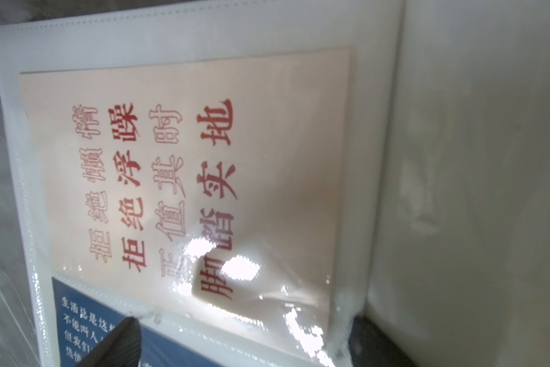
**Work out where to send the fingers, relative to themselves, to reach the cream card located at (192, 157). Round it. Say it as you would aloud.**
two centimetres left; five centimetres up; three centimetres forward

